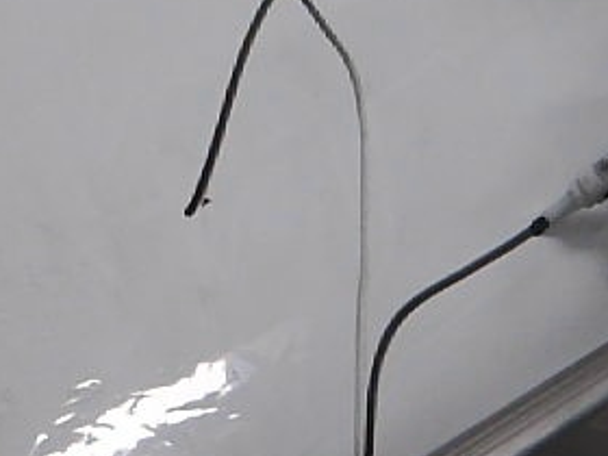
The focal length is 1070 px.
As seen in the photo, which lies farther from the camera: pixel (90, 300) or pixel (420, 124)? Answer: Pixel (420, 124).
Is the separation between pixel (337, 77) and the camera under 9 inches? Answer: No.
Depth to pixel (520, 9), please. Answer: 17.1 inches.
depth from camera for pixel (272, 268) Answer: 14.4 inches.
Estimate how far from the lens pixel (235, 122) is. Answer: 14.6 inches.
